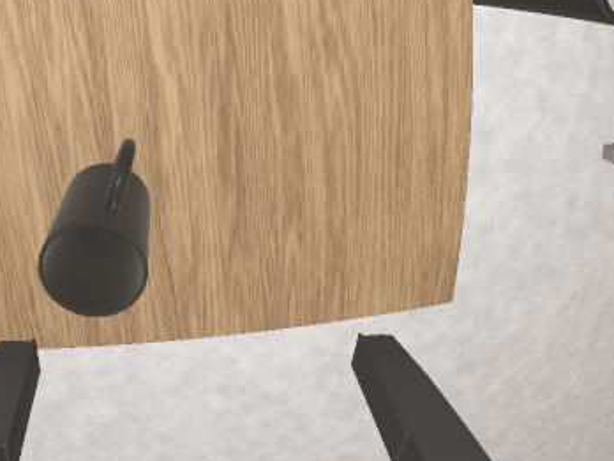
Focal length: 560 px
**Depth of the surface at (36, 207) from the viewer in cm? No need to be exact.**
Approximately 40cm.

**distance from camera to the mug at (99, 255) in cm? No need to be exact.**
Approximately 40cm.

**Looking at this photo, is the surface at (330, 230) or the surface at (263, 82) farther from where the picture was taken?**
The surface at (330, 230).

**From where the camera sits, does the surface at (186, 423) lie nearer than the surface at (311, 43)? Answer yes or no.**
No.

**Which is farther away in this picture, the surface at (134, 181) or the surface at (237, 392)?**
The surface at (237, 392).

**Can you measure the surface at (311, 43) to the mug at (99, 255) in cm? No need to be exact.**
Approximately 22cm.

**What's the distance between the surface at (263, 82) and the surface at (186, 423) in cm? No need to be exact.**
Approximately 131cm.

